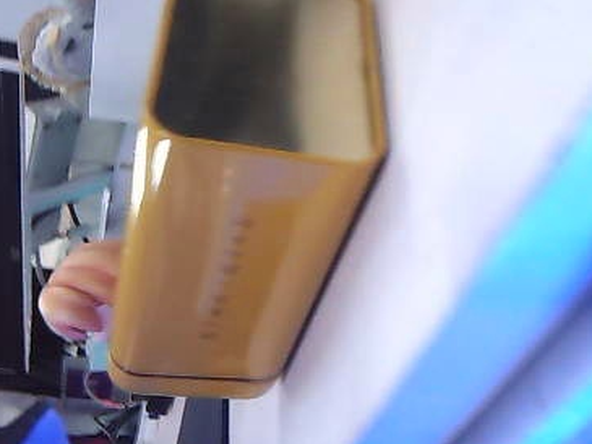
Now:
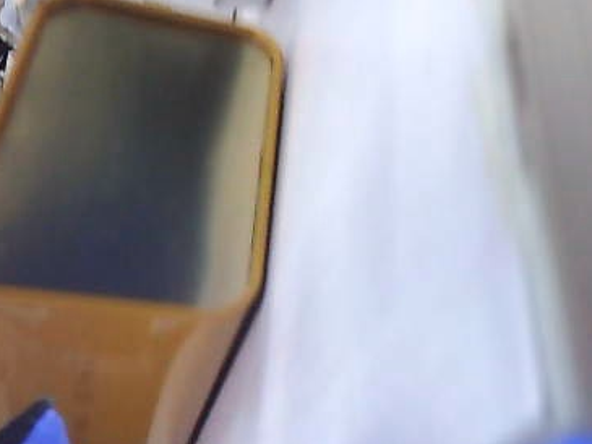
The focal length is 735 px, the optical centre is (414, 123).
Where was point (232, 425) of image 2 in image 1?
[358, 279]
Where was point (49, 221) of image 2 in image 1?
[215, 96]
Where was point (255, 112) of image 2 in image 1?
[354, 32]
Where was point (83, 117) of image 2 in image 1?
[225, 28]
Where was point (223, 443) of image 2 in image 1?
[344, 305]
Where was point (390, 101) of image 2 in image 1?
out of view
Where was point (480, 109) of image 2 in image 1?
out of view
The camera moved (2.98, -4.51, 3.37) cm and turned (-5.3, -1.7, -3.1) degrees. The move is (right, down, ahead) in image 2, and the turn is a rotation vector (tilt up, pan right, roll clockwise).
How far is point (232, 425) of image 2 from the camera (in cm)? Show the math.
Match in image 1: (358, 279)
Lens distortion: small
With the camera's turn undone = (358, 279) rotated by (5.3, 1.7, 3.1) degrees = (374, 206)
Shift in y = 206 - 425 = -219 px
Pixels from centre = 206 - 123 = 83 px
Depth = (focal length × move down - pixels from centre × move ahead) / shift = (735 × (-4.51) - 83 × 3.37) / (-219) = (-3314.85 - 279.71) / (-219) = -3594.56 / (-219) = 16.4 cm
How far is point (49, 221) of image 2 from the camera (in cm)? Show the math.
Match in image 1: (215, 96)
Lens distortion: small
With the camera's turn undone = (215, 96) rotated by (5.3, 1.7, 3.1) degrees = (240, 18)
Shift in y = 18 - 221 = -203 px
Pixels from centre = 18 - 123 = -105 px
Depth = (focal length × move down - pixels from centre × move ahead) / shift = (735 × (-4.51) - (-105) × 3.37) / (-203) = (-3314.85 - (-353.85)) / (-203) = -2961 / (-203) = 14.6 cm
